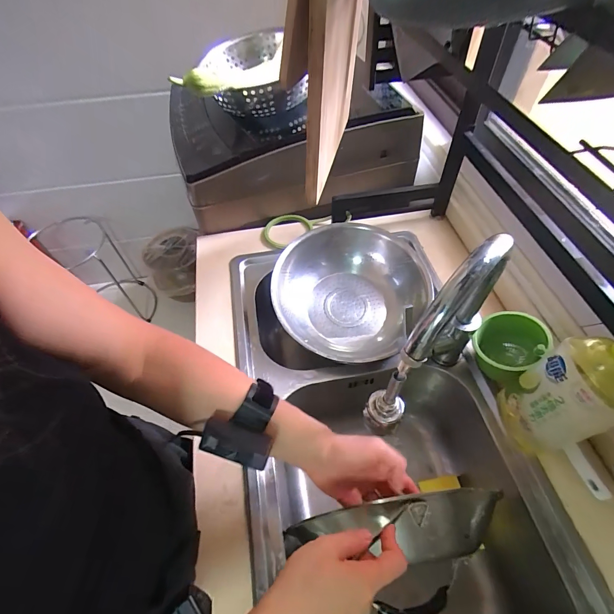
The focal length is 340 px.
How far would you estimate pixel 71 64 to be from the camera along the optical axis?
98.5 cm

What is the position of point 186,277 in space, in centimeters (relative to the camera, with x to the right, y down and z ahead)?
(-52.2, -12.7, 148.7)

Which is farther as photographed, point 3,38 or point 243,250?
point 3,38

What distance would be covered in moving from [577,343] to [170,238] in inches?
60.29

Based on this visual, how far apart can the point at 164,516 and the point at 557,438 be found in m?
0.49

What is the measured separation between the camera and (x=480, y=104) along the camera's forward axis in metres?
0.61

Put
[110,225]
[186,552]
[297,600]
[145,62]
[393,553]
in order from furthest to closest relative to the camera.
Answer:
[110,225]
[145,62]
[186,552]
[393,553]
[297,600]

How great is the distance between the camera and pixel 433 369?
61.0 centimetres

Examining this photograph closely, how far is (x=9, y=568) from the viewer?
33.2 cm

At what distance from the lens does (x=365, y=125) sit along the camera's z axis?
739mm

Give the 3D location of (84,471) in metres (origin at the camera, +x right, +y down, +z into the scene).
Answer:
(-0.244, 0.181, 0.379)

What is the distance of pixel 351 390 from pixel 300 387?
3.92 inches

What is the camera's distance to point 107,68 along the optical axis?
94.0 centimetres

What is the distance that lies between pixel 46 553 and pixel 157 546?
104 millimetres

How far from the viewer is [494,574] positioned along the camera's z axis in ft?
1.83

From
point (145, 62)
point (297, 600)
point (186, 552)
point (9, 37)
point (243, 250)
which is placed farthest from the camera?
point (9, 37)

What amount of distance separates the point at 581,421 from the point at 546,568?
11.72 inches

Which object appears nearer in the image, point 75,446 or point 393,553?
point 393,553

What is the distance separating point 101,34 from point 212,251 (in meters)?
0.65

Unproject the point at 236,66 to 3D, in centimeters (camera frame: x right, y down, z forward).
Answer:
(-18.4, -62.8, 90.0)

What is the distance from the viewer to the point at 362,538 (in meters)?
0.34

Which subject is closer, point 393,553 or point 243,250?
point 393,553

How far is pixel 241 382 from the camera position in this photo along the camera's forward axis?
385 millimetres
